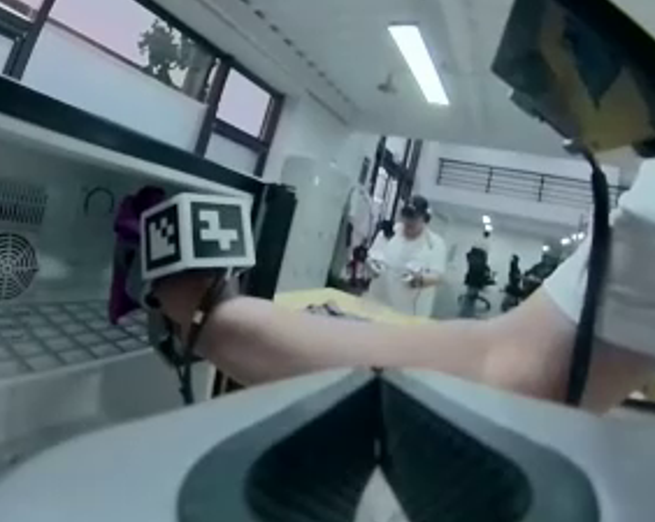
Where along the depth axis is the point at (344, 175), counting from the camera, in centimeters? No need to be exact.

Around 367 centimeters.

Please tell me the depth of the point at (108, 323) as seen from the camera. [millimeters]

It's about 359 millimeters away.

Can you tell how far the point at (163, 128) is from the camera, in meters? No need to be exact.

Looks like 2.50 meters.

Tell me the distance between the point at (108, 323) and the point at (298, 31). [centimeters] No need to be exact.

My estimate is 283 centimeters.

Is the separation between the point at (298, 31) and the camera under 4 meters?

yes

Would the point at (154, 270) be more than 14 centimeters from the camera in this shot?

yes

